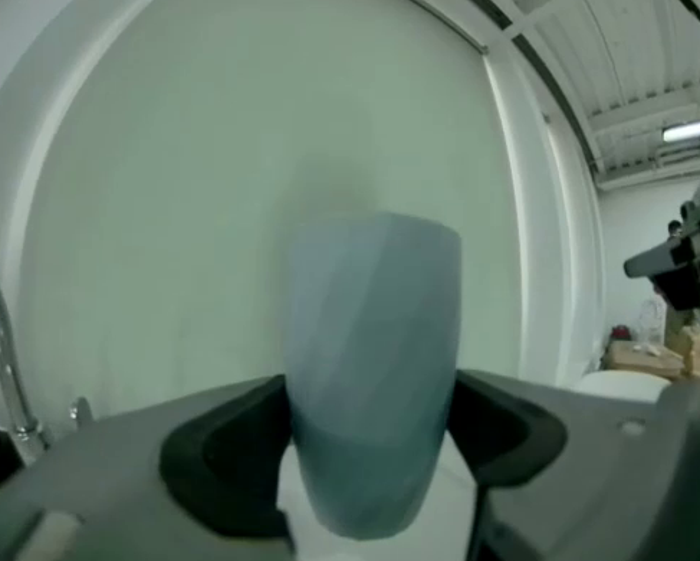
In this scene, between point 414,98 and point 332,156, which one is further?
point 414,98

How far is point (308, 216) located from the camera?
395 mm

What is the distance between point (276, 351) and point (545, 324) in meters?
1.13

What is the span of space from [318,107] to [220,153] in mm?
243

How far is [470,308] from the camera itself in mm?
608

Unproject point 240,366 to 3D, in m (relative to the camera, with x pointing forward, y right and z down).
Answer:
(0.337, -0.186, 0.147)

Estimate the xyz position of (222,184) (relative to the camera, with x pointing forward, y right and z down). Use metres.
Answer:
(0.327, -0.224, -0.164)

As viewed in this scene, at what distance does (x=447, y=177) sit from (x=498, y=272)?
39.7 cm

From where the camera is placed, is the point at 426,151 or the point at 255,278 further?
the point at 426,151

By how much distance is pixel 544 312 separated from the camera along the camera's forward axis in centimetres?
80.5

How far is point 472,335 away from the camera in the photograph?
0.61 m

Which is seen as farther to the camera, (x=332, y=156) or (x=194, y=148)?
(x=332, y=156)

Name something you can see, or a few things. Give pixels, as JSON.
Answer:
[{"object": "faucet", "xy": [0, 322]}, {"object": "cup", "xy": [372, 380]}]

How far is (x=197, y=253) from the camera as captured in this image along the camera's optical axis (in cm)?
31.2

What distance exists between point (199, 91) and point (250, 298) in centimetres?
43.1

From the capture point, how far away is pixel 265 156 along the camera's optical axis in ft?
1.18

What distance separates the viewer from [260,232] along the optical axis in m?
0.36

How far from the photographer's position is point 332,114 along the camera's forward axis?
0.42m
